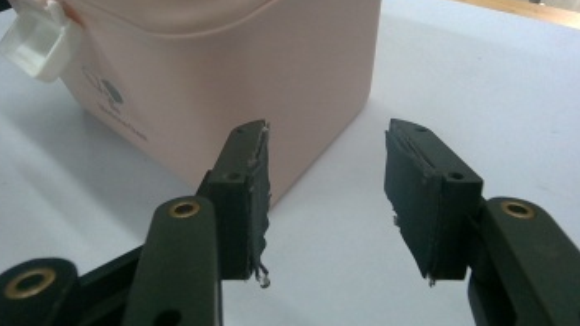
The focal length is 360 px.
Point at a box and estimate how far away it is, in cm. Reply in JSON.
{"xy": [200, 30], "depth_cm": 12.1}
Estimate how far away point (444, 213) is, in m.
0.07
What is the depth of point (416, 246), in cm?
8.1
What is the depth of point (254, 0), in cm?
12.8
